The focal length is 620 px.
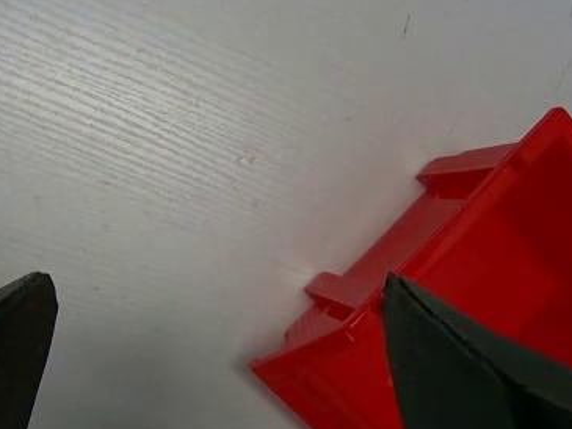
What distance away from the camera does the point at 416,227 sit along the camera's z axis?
12.08 inches

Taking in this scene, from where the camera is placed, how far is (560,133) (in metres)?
0.28

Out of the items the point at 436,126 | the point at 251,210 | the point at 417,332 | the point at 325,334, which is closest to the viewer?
the point at 417,332

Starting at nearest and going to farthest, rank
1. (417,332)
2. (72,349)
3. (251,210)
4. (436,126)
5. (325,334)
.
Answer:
(417,332), (325,334), (72,349), (251,210), (436,126)

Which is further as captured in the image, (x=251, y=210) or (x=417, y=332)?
(x=251, y=210)

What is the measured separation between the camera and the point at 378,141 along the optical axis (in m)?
0.34

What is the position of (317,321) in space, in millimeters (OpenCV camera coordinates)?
(15, 53, 303)

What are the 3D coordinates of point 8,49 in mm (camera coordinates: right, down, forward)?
(-132, -79, 284)

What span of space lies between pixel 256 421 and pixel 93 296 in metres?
0.11

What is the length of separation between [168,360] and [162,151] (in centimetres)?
10.6

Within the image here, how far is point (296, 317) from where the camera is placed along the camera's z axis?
1.073 ft

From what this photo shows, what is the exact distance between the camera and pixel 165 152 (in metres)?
0.31

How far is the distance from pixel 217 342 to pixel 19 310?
19.8 centimetres

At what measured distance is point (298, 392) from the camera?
0.29m

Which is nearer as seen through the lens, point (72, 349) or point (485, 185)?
point (485, 185)

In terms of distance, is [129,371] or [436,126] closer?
[129,371]

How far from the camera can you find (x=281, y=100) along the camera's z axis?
0.32 meters

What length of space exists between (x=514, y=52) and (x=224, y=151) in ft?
0.59

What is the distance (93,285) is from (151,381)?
57mm

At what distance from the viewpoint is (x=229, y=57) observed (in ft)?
1.03

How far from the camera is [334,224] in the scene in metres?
0.33

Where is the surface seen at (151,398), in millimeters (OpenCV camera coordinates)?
(-68, 93, 305)

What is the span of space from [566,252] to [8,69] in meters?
0.30
